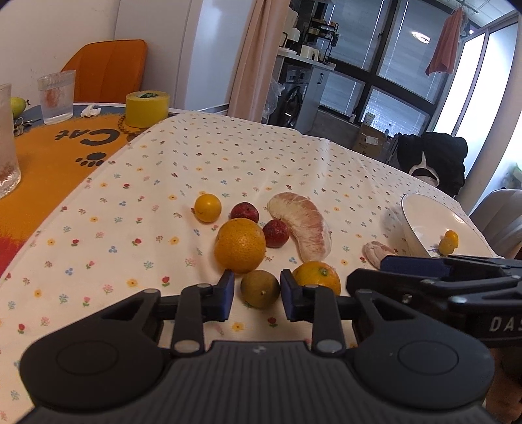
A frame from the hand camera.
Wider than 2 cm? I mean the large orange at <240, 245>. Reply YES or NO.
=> YES
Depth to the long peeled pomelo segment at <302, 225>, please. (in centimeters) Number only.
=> 22.7
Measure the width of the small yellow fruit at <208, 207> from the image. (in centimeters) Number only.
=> 2.5
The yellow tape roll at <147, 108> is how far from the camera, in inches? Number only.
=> 13.4
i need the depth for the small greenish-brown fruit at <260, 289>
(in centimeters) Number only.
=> 15.4
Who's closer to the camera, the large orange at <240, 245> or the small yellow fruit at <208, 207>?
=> large orange
